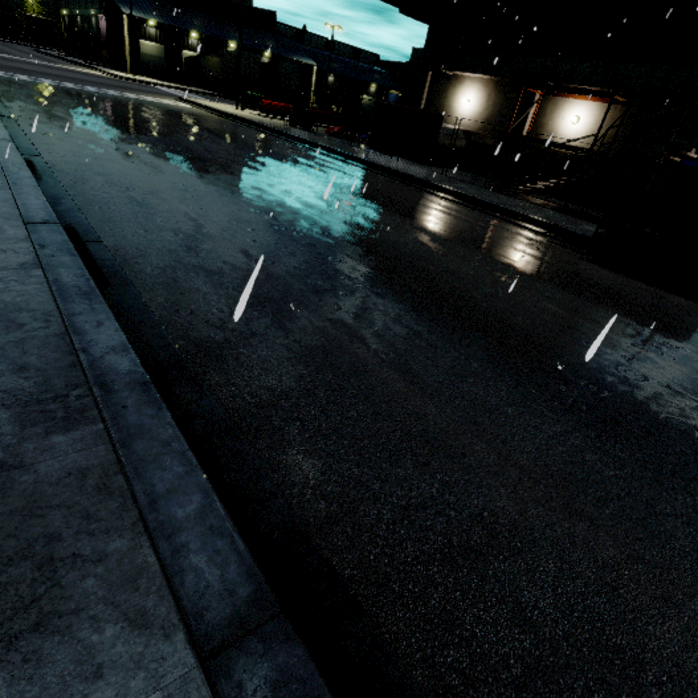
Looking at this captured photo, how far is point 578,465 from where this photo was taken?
3238mm

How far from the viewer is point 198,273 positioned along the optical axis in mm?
5075

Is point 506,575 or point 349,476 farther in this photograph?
point 349,476

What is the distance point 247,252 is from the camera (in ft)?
19.7

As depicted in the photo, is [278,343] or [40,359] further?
[278,343]

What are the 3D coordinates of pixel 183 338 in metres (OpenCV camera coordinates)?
(-1.47, -0.09, 3.79)

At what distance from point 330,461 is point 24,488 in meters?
1.61

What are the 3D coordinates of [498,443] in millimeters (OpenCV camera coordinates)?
(1178, 742, 3302)

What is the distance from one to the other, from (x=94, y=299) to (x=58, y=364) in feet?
3.05

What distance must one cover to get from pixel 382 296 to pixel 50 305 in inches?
139

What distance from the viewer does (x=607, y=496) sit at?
3.00 meters

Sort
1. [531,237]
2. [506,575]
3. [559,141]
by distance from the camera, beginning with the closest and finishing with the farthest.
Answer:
[506,575] → [531,237] → [559,141]

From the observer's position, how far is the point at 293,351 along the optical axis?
3932mm

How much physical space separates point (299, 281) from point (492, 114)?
80.0 ft

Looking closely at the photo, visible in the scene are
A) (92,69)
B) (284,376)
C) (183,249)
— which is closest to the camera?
(284,376)

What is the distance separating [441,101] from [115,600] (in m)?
30.9

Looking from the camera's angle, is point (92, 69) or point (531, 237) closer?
point (531, 237)

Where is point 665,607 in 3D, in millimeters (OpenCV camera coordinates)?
(1757, 1435, 2301)

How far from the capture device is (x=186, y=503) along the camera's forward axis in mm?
2004

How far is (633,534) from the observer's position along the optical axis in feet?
8.94

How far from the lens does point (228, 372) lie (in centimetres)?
346

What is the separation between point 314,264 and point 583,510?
4.52m

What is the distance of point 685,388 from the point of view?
478cm
